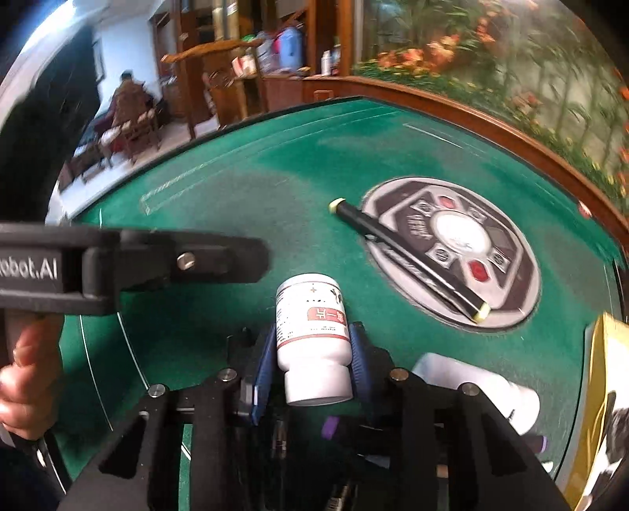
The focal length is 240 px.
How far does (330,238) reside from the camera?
0.618ft

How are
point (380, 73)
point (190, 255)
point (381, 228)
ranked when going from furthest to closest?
point (380, 73) > point (381, 228) > point (190, 255)

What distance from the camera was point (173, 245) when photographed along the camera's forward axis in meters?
0.066

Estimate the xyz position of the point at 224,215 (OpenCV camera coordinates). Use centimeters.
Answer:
(-8.2, -4.6, 21.1)

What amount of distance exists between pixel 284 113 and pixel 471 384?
0.514m

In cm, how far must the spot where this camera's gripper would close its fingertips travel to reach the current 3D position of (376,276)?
6.1

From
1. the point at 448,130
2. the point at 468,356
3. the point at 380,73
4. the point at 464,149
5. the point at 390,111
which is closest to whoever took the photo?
the point at 468,356

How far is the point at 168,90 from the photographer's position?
263.5 centimetres

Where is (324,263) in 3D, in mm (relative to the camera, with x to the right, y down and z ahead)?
(8, -1, 171)

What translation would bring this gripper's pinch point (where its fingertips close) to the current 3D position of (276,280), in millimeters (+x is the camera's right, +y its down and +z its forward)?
(-26, -26, 33)

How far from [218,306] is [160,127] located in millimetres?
4231

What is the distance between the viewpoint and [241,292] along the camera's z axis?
15.6cm

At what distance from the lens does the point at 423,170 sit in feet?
0.882

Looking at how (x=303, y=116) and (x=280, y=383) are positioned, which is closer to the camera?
(x=280, y=383)

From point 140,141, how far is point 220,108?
2.468 metres

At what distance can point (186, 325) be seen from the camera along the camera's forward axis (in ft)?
0.457

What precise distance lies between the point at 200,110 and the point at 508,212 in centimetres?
353.5

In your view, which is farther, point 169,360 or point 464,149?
point 464,149

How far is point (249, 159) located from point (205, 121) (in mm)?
3348

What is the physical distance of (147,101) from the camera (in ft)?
6.644

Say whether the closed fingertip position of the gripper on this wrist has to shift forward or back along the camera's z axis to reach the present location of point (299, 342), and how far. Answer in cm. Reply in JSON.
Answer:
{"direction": "back", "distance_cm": 3.3}

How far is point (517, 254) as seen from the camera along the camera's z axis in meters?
0.174

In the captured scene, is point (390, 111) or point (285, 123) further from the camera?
point (390, 111)

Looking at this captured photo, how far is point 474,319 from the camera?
13.1 centimetres

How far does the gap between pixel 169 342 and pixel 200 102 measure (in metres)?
3.492

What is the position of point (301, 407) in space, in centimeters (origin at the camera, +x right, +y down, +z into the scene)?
(-0.6, 7.4, 10.9)

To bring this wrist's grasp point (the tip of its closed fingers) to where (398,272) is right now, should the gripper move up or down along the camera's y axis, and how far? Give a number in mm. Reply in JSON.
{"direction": "up", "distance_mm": 31}
